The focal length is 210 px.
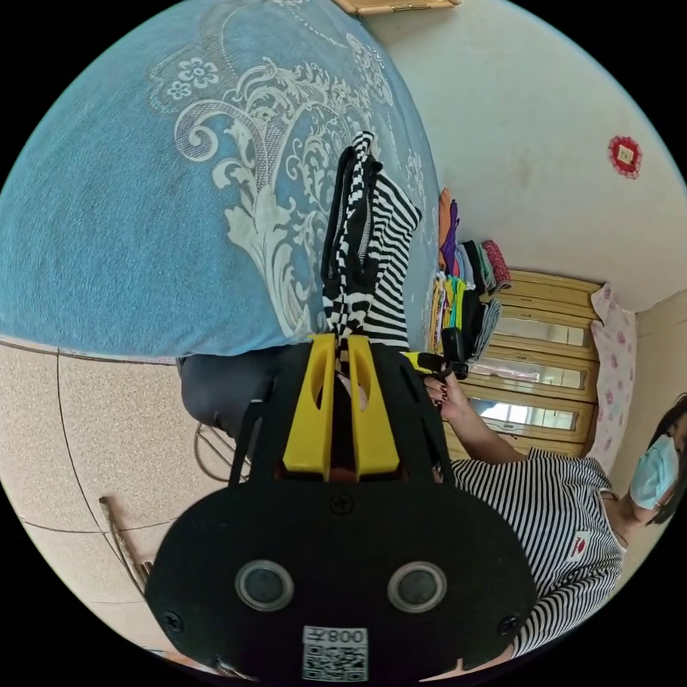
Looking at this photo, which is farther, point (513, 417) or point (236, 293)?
point (513, 417)

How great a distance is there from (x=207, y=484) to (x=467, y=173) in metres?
3.533

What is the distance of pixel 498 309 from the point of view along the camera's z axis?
214.4 cm

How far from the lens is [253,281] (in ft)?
0.850

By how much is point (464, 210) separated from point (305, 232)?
269.5cm

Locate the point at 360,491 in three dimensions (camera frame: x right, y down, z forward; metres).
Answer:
(0.005, 0.042, 0.051)

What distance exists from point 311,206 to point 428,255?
1.278 m

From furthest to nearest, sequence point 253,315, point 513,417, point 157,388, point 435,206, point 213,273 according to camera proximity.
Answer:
point 513,417 → point 435,206 → point 157,388 → point 253,315 → point 213,273

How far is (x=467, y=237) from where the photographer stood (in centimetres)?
254.3

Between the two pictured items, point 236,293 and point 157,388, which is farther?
point 157,388

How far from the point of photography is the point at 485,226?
7.162ft

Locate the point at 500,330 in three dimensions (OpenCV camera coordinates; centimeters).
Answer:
(268.4, -21.6, 302.5)

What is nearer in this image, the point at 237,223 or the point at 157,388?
the point at 237,223

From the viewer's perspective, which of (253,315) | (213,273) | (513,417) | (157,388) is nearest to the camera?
(213,273)

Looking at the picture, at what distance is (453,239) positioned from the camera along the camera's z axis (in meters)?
1.823

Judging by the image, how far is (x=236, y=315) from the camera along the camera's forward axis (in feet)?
0.818

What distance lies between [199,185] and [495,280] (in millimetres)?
3144

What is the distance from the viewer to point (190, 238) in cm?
17.8

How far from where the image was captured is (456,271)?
234.7cm

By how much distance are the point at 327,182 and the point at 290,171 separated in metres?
0.113

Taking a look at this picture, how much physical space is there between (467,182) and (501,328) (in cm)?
246.0

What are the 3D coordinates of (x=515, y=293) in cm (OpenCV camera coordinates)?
(295.6, -84.7, 285.2)

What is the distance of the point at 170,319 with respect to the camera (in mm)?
186
